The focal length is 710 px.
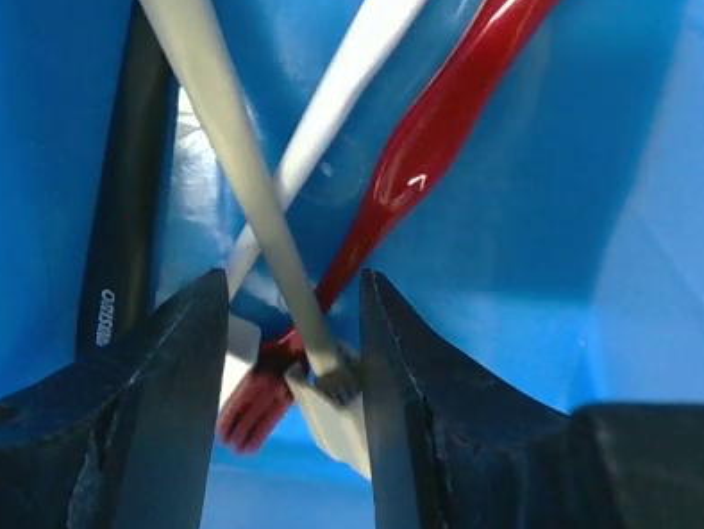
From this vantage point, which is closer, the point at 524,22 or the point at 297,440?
the point at 524,22

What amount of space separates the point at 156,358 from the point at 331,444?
0.242 feet

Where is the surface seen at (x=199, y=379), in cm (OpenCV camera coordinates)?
(-2.5, 1.9, 11.6)

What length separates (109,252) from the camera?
0.151 metres

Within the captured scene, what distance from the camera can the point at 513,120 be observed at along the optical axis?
138 millimetres

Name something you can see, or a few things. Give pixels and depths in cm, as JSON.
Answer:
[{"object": "grey toothbrush", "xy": [199, 45], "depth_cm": 11.3}]

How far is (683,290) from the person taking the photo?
0.407 feet

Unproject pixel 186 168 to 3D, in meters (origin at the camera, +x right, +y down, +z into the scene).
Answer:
(-0.035, -0.020, 0.146)

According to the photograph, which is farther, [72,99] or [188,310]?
[72,99]

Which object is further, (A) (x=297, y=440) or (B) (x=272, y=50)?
(A) (x=297, y=440)

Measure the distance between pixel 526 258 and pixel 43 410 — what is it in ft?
0.353

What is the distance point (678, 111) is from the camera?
130 mm

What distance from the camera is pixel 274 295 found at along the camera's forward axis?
0.529ft

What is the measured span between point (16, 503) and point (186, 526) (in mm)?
63

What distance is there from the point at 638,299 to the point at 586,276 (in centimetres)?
1.7

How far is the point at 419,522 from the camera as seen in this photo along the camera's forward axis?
2.53 inches

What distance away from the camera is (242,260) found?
0.482 feet

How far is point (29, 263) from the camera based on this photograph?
0.479ft
